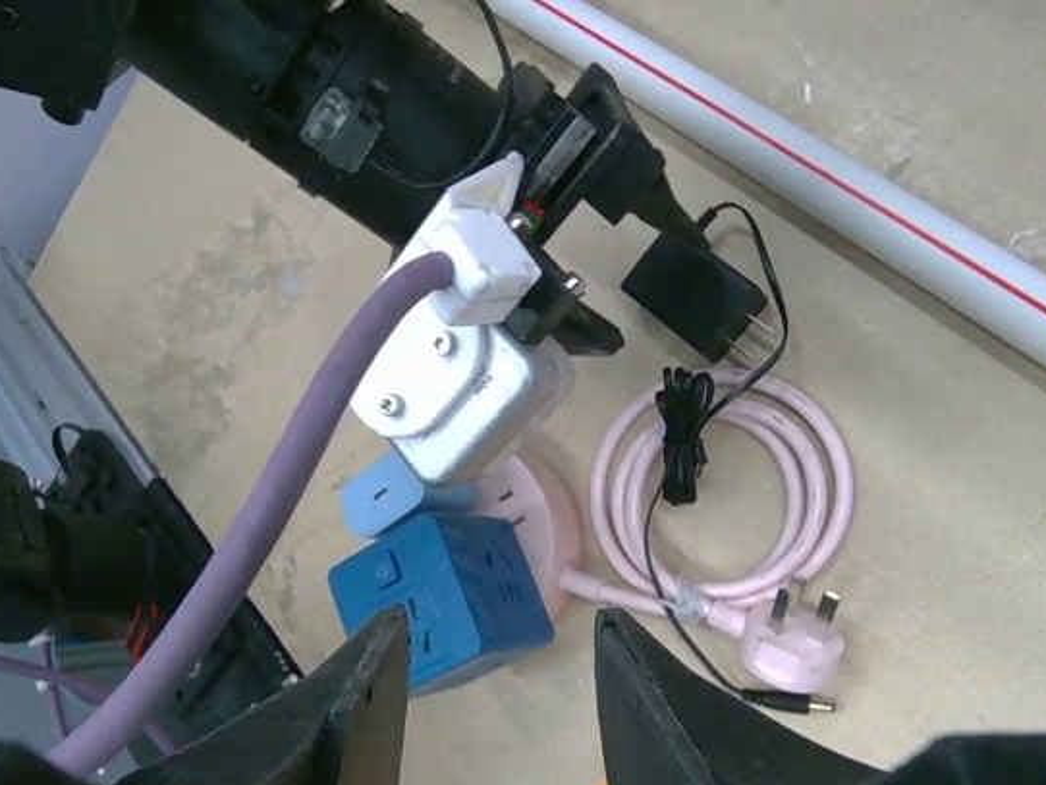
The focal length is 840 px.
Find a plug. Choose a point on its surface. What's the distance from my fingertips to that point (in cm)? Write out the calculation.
Where the fingertips would meet: pixel (502, 623), depth: about 14.8 cm
Plug: pixel (688, 288), depth: about 34.4 cm
Ahead = object depth - fingertip depth = 34.4 - 14.8 = 19.6 cm
Right of the fingertips: about 7.3 cm
Down from the fingertips: about -10.3 cm
Total distance = sqrt(ahead^2 + right^2 + down^2) = sqrt(19.6^2 + 7.3^2 + (-10.3)^2) = 23.3 cm
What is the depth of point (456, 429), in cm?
19.5
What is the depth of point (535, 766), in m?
0.386
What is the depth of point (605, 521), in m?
0.374
